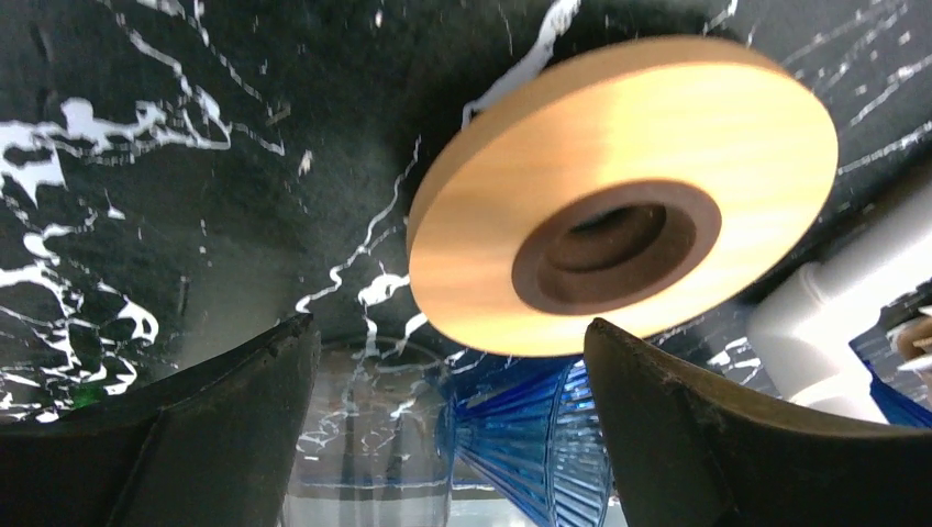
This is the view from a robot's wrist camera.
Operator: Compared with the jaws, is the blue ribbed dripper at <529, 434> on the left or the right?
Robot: right
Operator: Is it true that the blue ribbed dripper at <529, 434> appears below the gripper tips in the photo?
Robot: yes
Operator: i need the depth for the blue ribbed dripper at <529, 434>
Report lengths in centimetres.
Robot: ~22.7 centimeters
